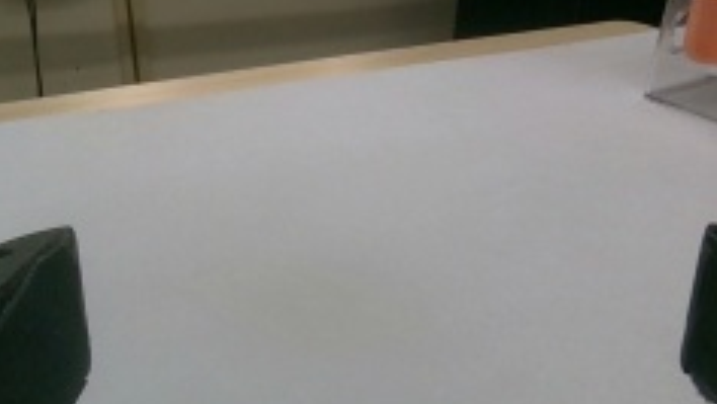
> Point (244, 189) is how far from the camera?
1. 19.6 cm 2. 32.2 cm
2.
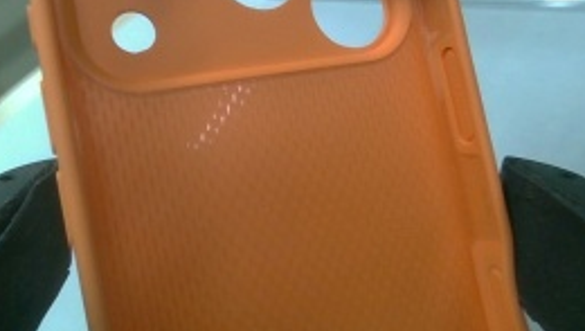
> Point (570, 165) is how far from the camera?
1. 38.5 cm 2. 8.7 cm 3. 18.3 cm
3.
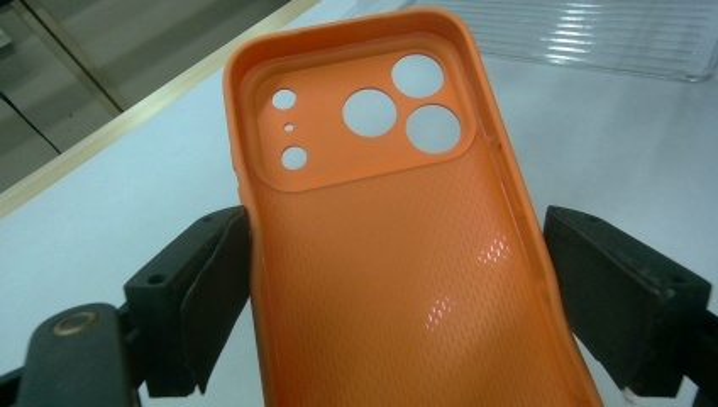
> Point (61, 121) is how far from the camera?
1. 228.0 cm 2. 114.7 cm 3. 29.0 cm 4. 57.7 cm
2.
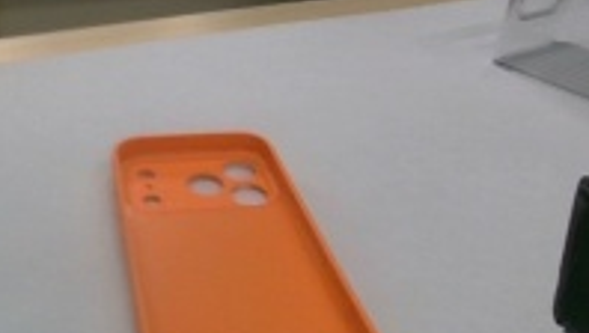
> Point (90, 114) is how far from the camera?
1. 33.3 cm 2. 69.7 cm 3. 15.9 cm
1.
